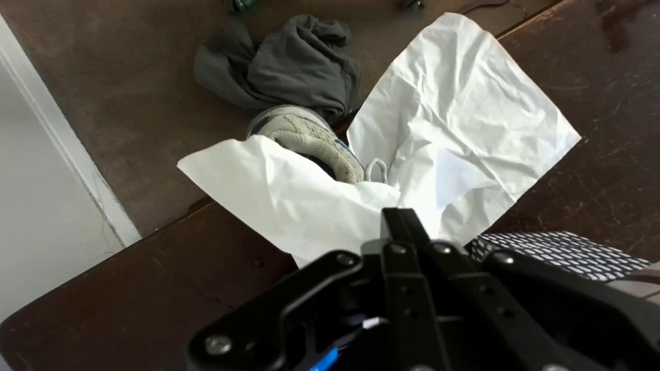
<question>Report the depth value at pixel (493, 85). [mm] Reply in plain English.</question>
<answer>Roughly 392 mm.</answer>
<question>distance camera pixel (25, 87)
[mm] Reply in plain English.</question>
<answer>1065 mm, roughly.</answer>
<question>Relative to the camera, is pixel (357, 103) nearer than pixel (264, 211)?</question>
<answer>nope</answer>
<question>Am I right that pixel (68, 113) is closer to the camera than pixel (419, 343), or not?</question>
<answer>nope</answer>
<question>Estimate the distance between the camera and pixel (9, 45). [mm] Reply in plain English.</question>
<answer>Pixel (9, 45) sits about 1076 mm away.</answer>
<question>Pixel (493, 85) to pixel (419, 343), how far? [mm] Reply in plain English.</question>
<answer>Straight line: 375 mm.</answer>
<question>Measure pixel (9, 45) to pixel (264, 211), straight line. [mm] Reply in plain English.</question>
<answer>They're about 1320 mm apart.</answer>
